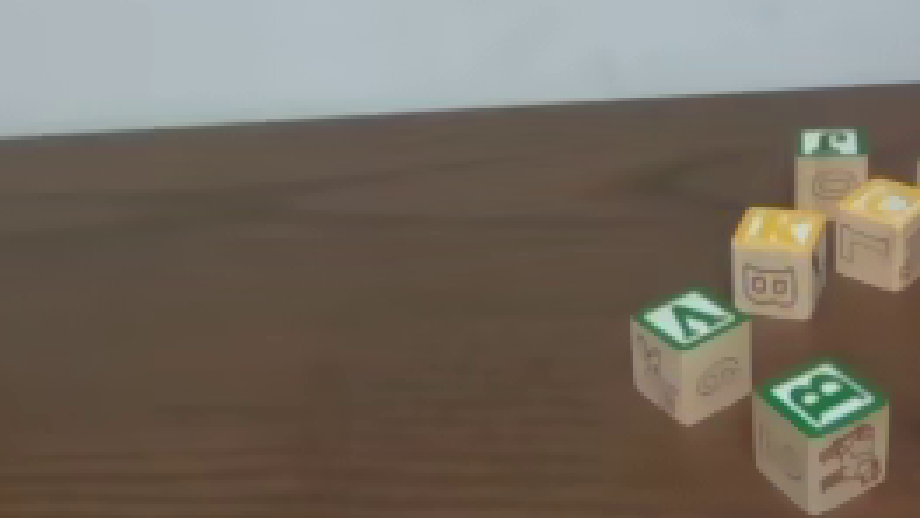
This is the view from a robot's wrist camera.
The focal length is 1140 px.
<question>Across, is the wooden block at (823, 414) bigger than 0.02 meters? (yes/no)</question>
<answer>Yes</answer>
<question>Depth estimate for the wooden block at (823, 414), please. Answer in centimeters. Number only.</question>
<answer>33</answer>
